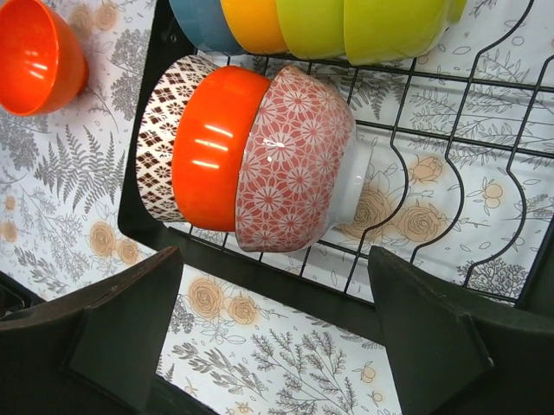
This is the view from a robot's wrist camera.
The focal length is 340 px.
Verify: TCP axis passes within 1 in of the orange bowl at (208,147). Format: JSON -> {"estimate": false}
How far to go forward till I'm level with the brown-patterned bowl at (164,129) in inches? Format: JSON -> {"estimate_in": 2.9}
What distance lies between the red-patterned bowl at (294,156) and the tips of the gripper in inches? Format: JSON -> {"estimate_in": 1.9}
how far is the brown-patterned bowl at (164,129) off the gripper centerline, left or right in inches? Format: JSON Use signs: + is right. -> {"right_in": -2.4}
How far in front of the tool tip does the orange bowl at (208,147) sit along the gripper's pointing direction, ignoring sideways offset in inches? Format: JSON -> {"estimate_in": 2.4}
